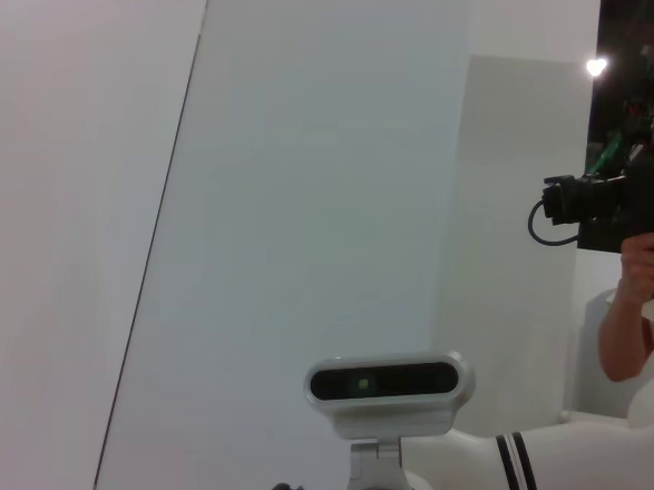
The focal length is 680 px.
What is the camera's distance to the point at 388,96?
98.2cm

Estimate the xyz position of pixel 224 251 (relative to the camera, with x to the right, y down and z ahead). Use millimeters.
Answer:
(-138, 8, 915)

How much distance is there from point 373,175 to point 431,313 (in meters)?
0.21

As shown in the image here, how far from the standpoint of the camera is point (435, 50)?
3.301 feet

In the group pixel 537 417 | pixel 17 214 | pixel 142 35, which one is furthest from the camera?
pixel 537 417

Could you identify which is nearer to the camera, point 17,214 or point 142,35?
point 17,214

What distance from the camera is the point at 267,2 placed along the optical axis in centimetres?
101.9

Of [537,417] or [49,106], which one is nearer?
[49,106]

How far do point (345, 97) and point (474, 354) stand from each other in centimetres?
109.7

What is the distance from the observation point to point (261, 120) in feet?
3.17

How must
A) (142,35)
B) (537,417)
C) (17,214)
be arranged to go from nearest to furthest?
(17,214)
(142,35)
(537,417)

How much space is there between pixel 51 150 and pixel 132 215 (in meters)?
0.18

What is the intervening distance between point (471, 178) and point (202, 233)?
125.9cm

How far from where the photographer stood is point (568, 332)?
1.90 meters

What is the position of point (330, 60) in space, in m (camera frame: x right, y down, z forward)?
(0.005, -0.270, 0.995)

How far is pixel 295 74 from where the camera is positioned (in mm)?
988

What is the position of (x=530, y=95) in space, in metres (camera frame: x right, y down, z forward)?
(0.622, -0.458, 2.084)

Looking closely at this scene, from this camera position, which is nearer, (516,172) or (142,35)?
(142,35)

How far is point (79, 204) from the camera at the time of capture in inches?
29.35

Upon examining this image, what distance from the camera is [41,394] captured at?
2.339ft

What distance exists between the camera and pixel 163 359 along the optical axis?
2.880 feet

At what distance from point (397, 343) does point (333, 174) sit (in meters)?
0.25

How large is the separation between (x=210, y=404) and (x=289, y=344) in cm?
12.4
